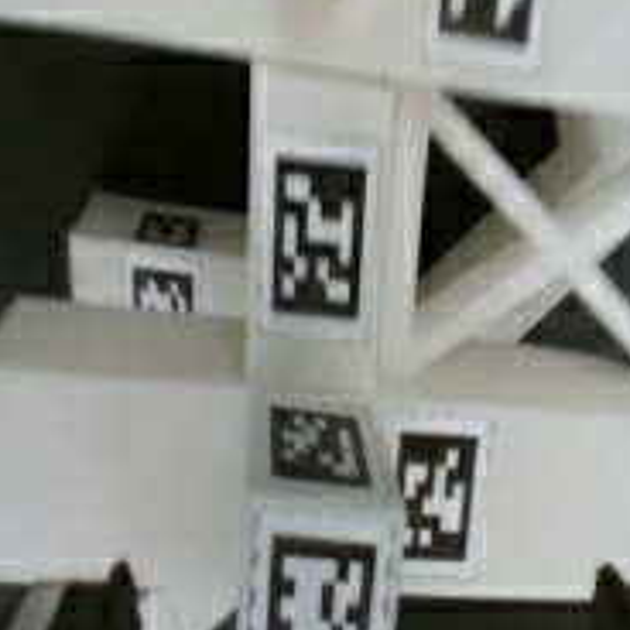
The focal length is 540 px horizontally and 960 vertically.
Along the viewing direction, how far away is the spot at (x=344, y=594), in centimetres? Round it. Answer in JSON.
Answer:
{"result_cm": 10}
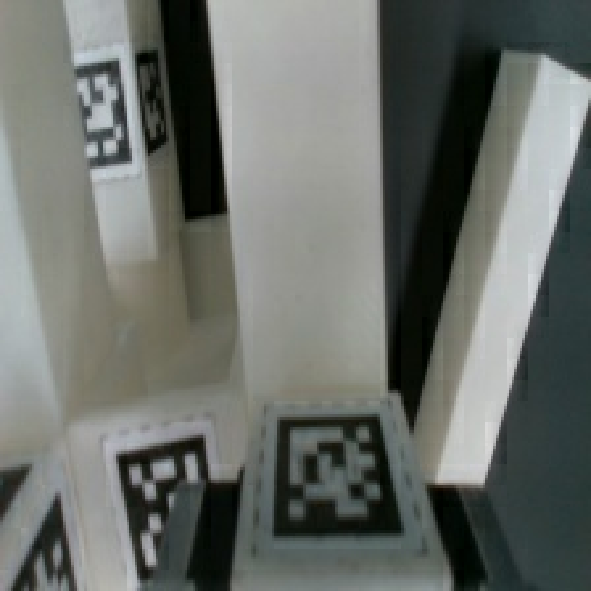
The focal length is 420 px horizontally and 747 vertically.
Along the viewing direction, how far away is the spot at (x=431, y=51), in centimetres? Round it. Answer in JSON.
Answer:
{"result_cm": 17}
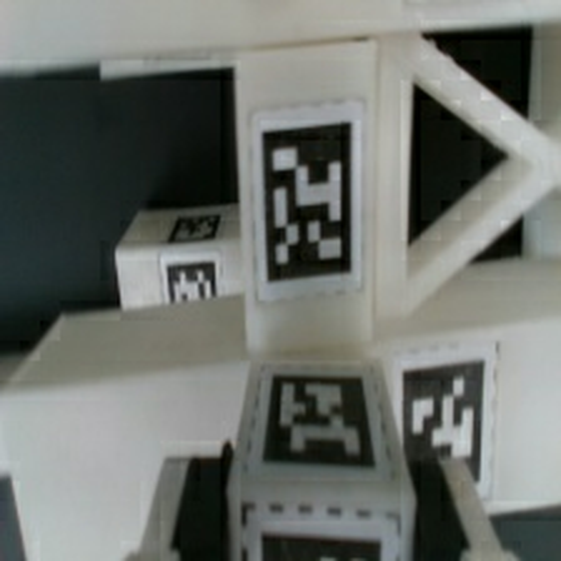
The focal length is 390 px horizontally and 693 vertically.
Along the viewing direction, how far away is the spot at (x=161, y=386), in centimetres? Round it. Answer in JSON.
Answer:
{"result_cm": 9}
